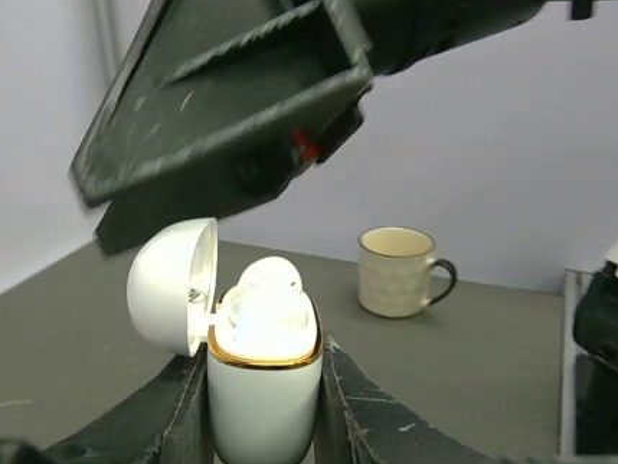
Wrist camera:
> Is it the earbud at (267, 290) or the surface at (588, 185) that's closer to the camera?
The earbud at (267, 290) is closer to the camera.
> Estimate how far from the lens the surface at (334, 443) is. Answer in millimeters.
Somewhere near 91 millimeters.
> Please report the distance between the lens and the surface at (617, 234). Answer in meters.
Looks like 0.771 meters.
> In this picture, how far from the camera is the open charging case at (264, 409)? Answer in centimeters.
The camera is 10.1 centimeters from the open charging case at (264, 409).
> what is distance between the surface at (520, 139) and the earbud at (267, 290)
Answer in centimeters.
Somewhere around 73.1 centimeters.
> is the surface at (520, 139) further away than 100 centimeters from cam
No.
